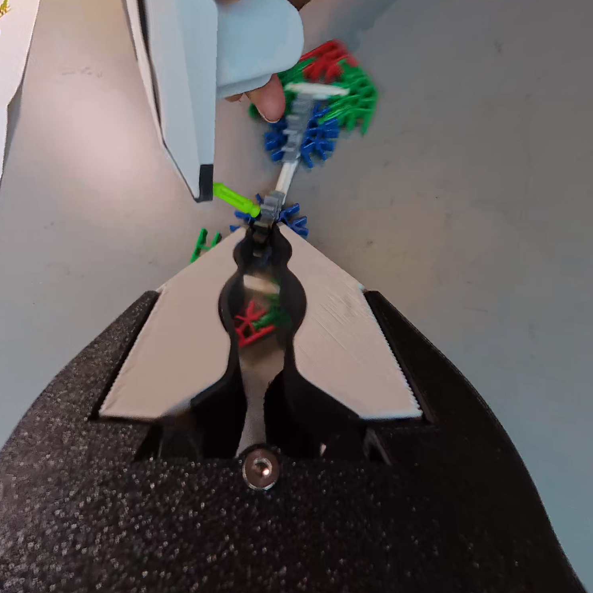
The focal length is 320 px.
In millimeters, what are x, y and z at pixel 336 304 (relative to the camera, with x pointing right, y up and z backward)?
(11, -2, -95)

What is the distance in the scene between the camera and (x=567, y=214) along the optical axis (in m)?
0.15

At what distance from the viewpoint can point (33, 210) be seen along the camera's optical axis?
6.80 inches

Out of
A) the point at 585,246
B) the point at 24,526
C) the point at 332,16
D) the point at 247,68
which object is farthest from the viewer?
the point at 332,16

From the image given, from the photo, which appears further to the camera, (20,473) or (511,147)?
(511,147)

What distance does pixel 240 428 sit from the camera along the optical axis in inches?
5.72

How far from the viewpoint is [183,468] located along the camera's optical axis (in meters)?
0.05

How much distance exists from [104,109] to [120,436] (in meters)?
0.21

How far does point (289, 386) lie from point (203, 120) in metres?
0.09

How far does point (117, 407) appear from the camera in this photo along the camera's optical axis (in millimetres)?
65

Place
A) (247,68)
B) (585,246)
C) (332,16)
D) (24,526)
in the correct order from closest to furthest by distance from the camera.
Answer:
(24,526) < (247,68) < (585,246) < (332,16)

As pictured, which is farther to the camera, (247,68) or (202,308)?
(247,68)

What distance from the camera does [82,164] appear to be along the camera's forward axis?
0.574ft

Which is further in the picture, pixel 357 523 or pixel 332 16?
pixel 332 16

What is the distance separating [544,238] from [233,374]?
0.15m

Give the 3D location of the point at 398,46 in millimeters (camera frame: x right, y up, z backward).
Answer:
(54, 137, -169)

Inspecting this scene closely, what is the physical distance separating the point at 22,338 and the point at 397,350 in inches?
7.38

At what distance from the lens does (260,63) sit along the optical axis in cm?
11.2

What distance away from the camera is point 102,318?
0.522 ft

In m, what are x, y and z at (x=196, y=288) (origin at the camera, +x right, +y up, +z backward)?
(-0.031, 0.003, -0.096)

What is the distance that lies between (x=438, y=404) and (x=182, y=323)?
62mm

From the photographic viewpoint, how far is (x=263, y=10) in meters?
0.10

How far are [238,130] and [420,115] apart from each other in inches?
3.77
